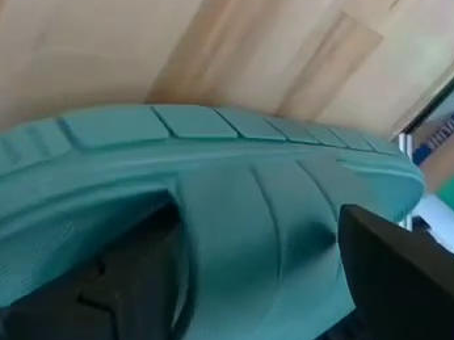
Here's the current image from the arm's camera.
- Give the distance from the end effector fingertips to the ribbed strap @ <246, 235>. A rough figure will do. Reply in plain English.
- The ribbed strap @ <246, 235> lies roughly 10 millimeters from the fingertips.
